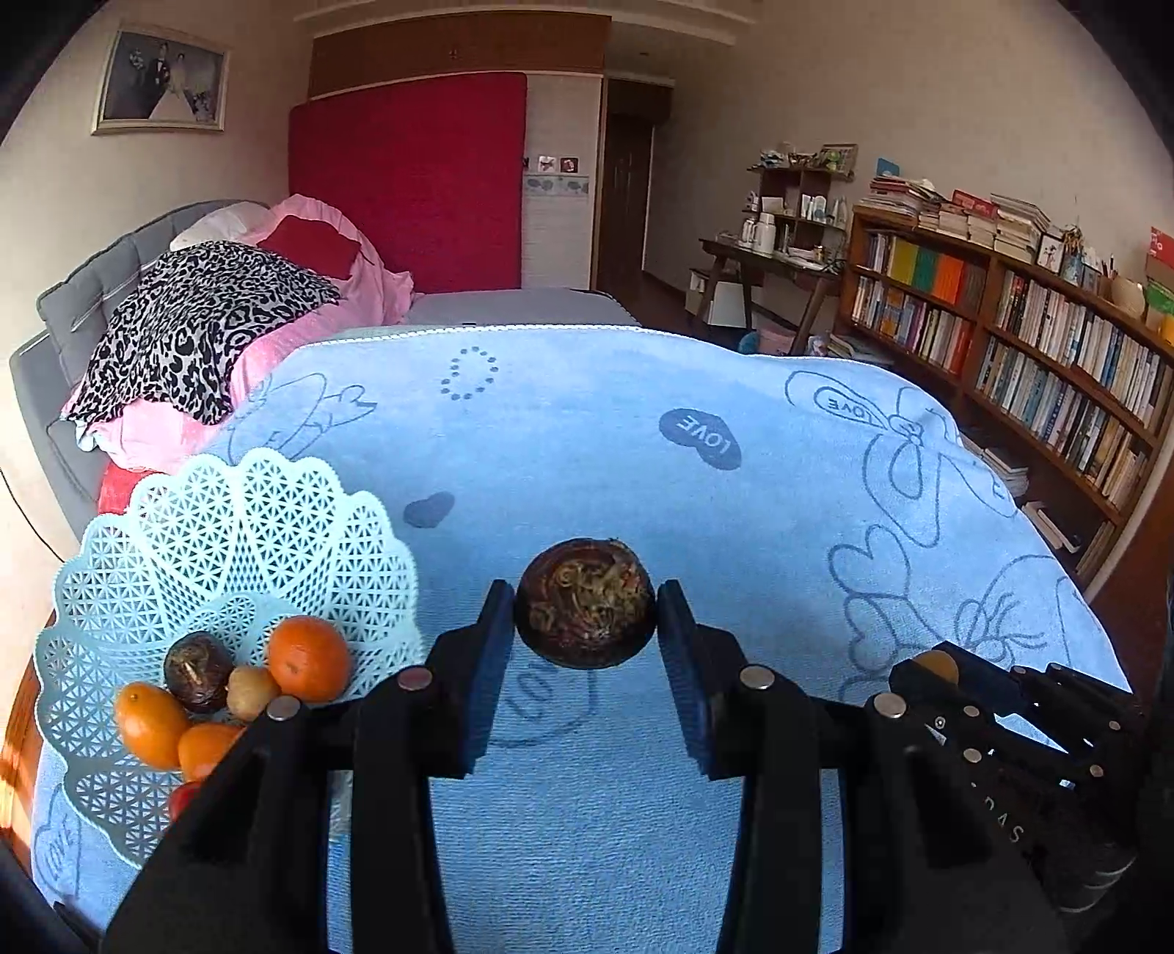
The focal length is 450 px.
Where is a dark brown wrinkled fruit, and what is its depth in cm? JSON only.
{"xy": [585, 604], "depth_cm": 11.4}
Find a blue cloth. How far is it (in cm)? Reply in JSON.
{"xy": [588, 441], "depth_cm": 33.1}
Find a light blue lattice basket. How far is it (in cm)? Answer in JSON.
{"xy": [243, 529], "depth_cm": 19.9}
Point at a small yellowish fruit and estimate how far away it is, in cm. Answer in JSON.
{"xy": [252, 692], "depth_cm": 13.3}
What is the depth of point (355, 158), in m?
2.35
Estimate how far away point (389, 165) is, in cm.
244.6
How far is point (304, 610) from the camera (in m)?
0.20
